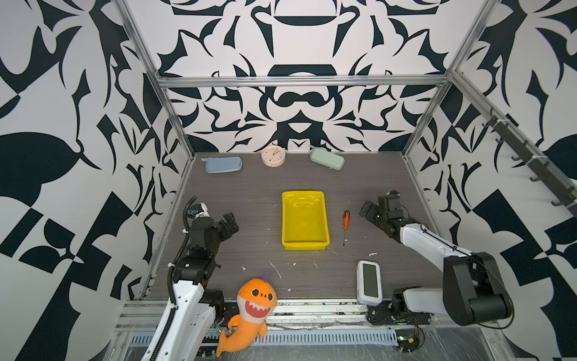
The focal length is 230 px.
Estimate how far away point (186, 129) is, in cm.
117.0
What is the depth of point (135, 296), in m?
0.83
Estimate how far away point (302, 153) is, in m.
1.24
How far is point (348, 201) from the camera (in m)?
1.04
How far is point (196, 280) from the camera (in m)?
0.53
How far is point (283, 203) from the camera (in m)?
0.95
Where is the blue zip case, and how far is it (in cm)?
(223, 164), 115.1 cm
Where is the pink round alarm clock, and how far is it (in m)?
(273, 156), 1.189 m
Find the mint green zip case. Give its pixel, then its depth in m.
(330, 159), 1.183 m
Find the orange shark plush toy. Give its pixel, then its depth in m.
(256, 298), 0.706 m
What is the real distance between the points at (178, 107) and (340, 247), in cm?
95.3
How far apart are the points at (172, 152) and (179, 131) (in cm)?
11.4
